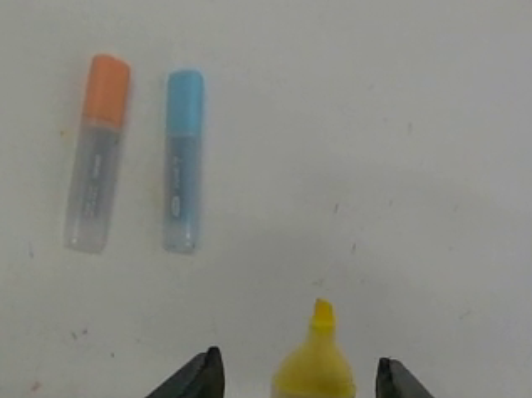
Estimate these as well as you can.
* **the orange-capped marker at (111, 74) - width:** 0.023 metres
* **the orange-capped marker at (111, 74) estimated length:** 0.119 metres
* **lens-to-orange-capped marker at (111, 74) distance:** 0.396 metres
